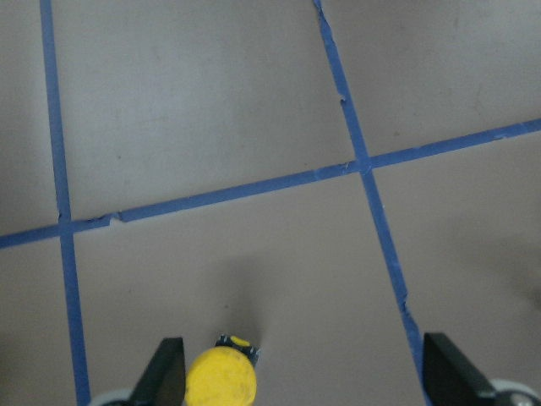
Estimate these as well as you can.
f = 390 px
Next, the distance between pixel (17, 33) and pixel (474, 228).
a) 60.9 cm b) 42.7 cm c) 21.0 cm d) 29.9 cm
b
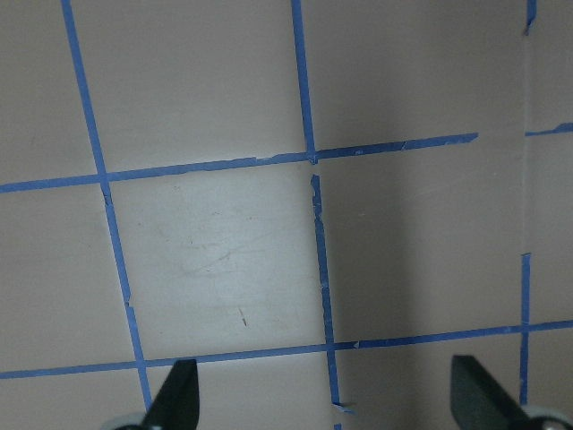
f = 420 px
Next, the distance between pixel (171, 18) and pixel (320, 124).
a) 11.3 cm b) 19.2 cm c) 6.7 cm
b
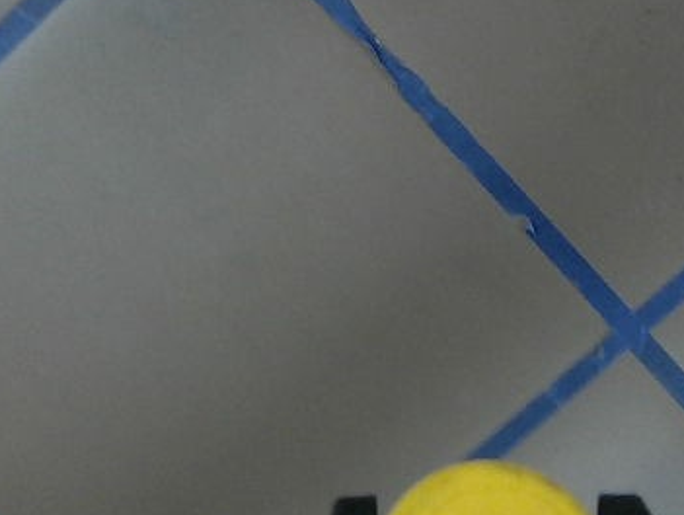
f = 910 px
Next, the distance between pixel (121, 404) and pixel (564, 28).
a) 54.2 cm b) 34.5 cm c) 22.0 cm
c
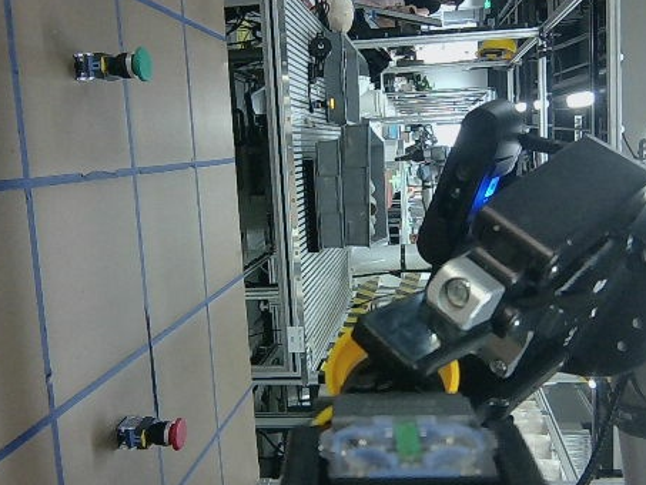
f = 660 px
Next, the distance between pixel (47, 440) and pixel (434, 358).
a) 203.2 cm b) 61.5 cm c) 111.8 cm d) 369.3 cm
b
